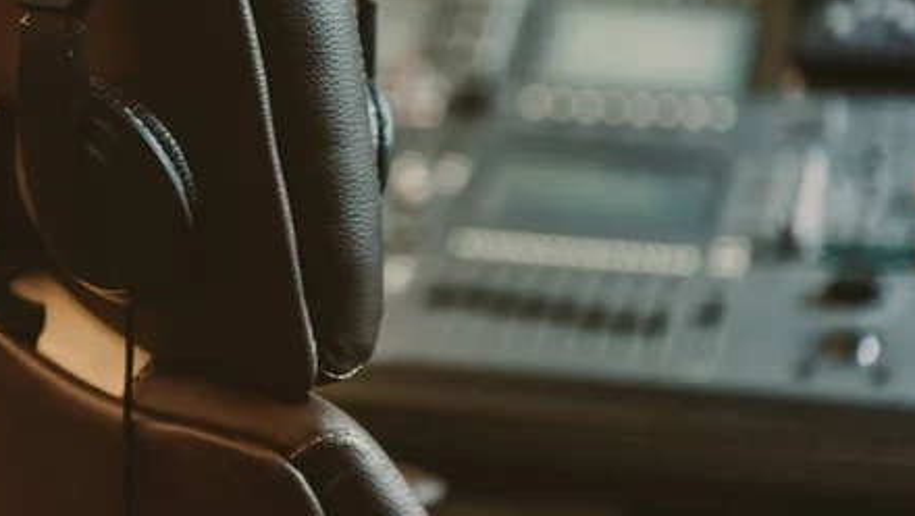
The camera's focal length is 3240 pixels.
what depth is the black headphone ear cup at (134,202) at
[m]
1.32m
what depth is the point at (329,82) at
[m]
1.33m
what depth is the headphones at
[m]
1.31m
